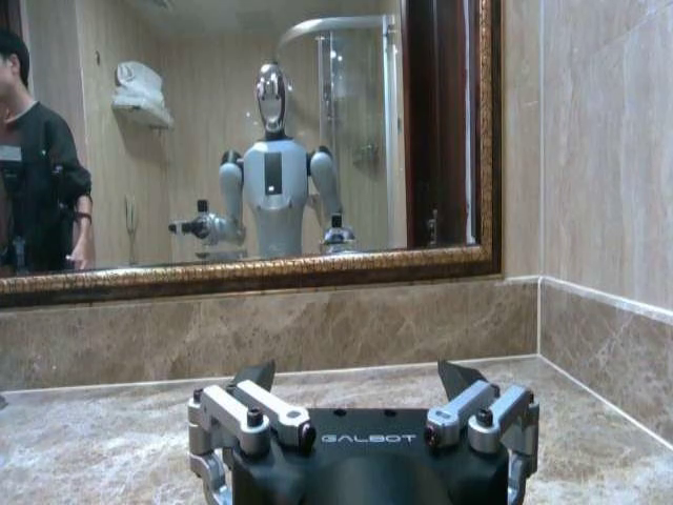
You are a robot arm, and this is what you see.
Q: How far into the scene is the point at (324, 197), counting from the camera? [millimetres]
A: Approximately 1493 millimetres.
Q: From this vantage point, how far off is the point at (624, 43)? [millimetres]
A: Around 492 millimetres.
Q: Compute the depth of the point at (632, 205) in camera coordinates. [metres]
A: Looks like 0.476 metres.
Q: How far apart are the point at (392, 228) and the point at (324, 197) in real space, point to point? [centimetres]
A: Around 64.1 centimetres, point to point.
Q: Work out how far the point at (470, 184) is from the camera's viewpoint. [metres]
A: Around 0.644 metres.
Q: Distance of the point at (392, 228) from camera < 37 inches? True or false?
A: False
